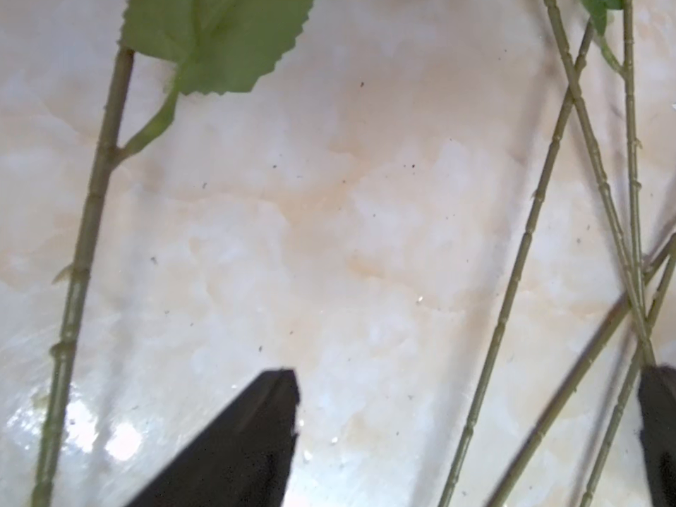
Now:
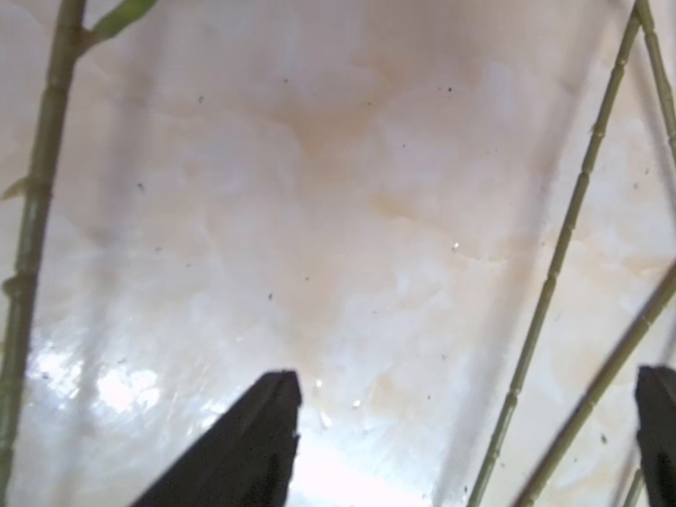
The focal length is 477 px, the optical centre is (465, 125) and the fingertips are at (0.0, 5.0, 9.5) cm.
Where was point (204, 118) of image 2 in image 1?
[206, 200]
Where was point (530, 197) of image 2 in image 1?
[484, 254]
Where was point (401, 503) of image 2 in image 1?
out of view
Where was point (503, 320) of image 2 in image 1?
[463, 363]
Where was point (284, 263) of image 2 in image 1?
[272, 319]
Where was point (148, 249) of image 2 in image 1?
[158, 312]
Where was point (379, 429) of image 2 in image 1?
[354, 462]
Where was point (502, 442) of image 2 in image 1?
[460, 470]
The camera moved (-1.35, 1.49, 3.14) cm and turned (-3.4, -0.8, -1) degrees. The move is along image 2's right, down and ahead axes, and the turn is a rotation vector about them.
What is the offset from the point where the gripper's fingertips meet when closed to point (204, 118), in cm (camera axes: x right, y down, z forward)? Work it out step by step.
In image 1: (206, 200)
Lens distortion: small, but non-square pixels can throw off triangulation
Estimated depth ≈ 13.3 cm
Right of the camera = (x - centre x) × depth / focal length = (204 - 465) × 13.3 / 477 = -7.3 cm
Down from the camera = (y - centre y) × depth / focal length = (118 - 125) × 13.3 / 477 = -0.2 cm
Offset = (right, down, depth) - fingertips = (-7.3, -0.2, 13.3) - (0.0, 5.0, 9.5) = (-7.3, -5.2, 3.8) cm
Between the fingers? no
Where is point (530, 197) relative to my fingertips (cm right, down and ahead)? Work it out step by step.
In image 1: (484, 254)
Lens distortion: small
With the camera's turn undone = (484, 254) rotated by (3.4, 0.8, 1) degrees = (488, 225)
Shift in x = 488 - 530 = -42 px
Pixels from centre = 488 - 465 = 23 px
Depth = (focal length × move right - pixels from centre × move ahead) / shift = (477 × (-1.35) - 23 × 3.14) / (-42) = (-643.95 - 72.22) / (-42) = -716.17 / (-42) = 17.1 cm
Right of the camera ≈ 2.3 cm
Down from the camera ≈ 2.4 cm
Offset = (right, down, depth) - fingertips = (2.3, 2.4, 17.1) - (0.0, 5.0, 9.5) = (2.3, -2.6, 7.6) cm
Between the fingers? no
